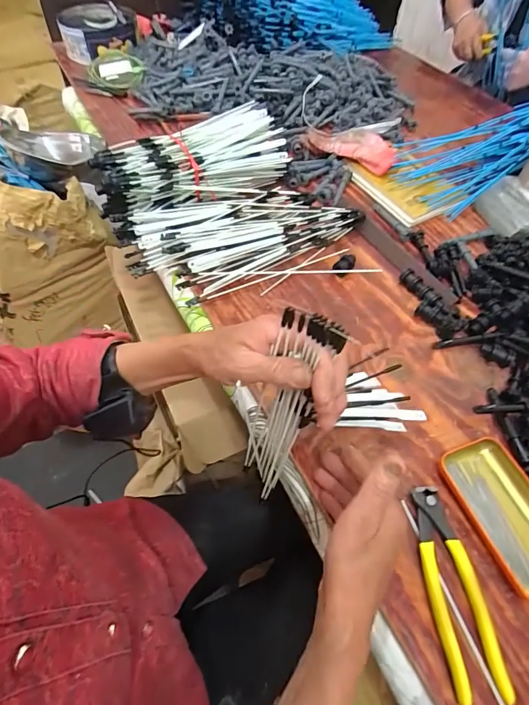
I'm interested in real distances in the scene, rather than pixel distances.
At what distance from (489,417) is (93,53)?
4.076 ft

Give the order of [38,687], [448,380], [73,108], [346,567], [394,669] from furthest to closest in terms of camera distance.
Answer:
[73,108] → [448,380] → [394,669] → [346,567] → [38,687]

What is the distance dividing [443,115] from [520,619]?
3.549 feet

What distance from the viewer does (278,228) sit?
573mm

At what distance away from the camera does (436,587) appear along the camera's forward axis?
349 mm

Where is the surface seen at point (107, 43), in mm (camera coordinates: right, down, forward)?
(-400, -790, 977)

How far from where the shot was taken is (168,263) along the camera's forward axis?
1.844 ft

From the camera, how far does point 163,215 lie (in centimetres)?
57.0

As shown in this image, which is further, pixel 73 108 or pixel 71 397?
pixel 73 108

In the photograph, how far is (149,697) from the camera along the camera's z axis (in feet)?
1.13

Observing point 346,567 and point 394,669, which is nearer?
point 346,567

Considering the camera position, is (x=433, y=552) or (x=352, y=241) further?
(x=352, y=241)

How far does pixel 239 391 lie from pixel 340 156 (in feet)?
1.72

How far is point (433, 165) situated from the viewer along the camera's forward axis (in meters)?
0.73

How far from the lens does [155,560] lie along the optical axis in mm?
480

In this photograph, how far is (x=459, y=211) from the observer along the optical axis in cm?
68.3

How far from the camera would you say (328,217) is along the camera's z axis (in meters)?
0.61

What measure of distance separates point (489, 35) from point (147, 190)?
1107 mm

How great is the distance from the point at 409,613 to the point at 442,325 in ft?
1.11

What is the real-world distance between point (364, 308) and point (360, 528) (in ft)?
1.08

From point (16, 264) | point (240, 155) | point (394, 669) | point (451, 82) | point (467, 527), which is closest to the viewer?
point (394, 669)

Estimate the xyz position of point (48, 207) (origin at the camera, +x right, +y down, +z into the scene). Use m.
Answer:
(-0.376, -0.253, 0.667)

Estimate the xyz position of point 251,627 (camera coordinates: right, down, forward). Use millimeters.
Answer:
(-19, 399, 556)
